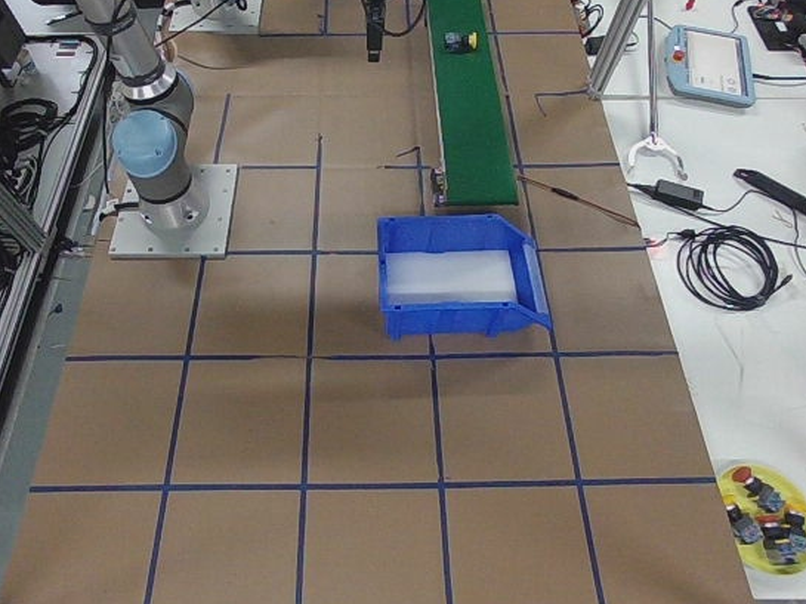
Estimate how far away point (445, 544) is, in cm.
90.1
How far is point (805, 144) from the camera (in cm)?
141.7
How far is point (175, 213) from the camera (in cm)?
116.1
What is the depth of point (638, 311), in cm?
110.2
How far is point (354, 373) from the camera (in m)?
1.046
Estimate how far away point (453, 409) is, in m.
1.008
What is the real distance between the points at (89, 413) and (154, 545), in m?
0.273
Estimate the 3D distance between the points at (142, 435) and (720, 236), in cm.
131.8
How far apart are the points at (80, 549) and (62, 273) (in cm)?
146.6
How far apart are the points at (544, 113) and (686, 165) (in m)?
0.386
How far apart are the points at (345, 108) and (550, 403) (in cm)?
86.4
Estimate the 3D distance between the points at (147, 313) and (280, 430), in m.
0.375
